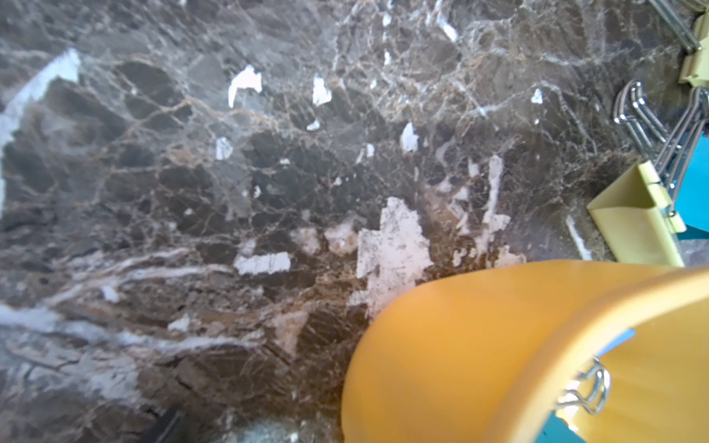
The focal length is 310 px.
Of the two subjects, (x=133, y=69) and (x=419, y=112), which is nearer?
(x=133, y=69)

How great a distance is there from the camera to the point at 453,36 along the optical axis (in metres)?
0.120

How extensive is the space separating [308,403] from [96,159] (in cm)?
9.1

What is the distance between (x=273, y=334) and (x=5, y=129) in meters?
0.081

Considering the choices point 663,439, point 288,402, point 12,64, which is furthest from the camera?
point 663,439

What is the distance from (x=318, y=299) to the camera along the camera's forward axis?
10.0 cm

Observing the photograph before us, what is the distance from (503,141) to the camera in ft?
0.446

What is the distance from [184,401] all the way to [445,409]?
70 mm

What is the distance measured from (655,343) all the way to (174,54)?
0.659ft

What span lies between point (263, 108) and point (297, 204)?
27 mm

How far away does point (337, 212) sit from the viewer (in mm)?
102

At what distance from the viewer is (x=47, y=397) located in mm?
66

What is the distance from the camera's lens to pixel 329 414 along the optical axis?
10.4 centimetres

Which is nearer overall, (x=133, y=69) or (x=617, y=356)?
(x=133, y=69)

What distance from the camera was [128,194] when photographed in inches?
2.89

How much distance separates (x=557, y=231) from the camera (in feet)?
0.514

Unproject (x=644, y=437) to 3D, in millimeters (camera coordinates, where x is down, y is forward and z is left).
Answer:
(88, 150, -123)

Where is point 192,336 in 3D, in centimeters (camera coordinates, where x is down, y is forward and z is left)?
(3.1, 8.2, 4.6)

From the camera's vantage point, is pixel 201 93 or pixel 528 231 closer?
pixel 201 93

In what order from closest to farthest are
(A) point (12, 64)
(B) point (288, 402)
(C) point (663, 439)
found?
1. (A) point (12, 64)
2. (B) point (288, 402)
3. (C) point (663, 439)

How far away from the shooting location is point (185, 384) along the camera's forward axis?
0.267ft

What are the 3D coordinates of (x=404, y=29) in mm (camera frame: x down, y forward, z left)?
(-59, 110, -15)
